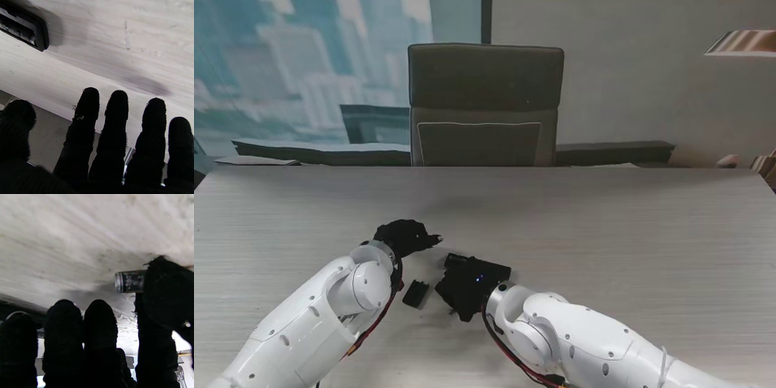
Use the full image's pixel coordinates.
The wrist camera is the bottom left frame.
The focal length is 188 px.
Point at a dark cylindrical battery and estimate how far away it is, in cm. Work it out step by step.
Pixel: (129, 281)
Edges: (130, 271), (130, 293)
Size in pixels = 293 - 271 = 22 px
Real size ~ 1.0 cm
Distance from the camera = focal length * real size / size in pixels = 188 * 1.0 / 22 = 8.5 cm
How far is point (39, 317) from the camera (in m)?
0.129
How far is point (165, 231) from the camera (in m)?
0.066
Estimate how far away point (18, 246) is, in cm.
6.6
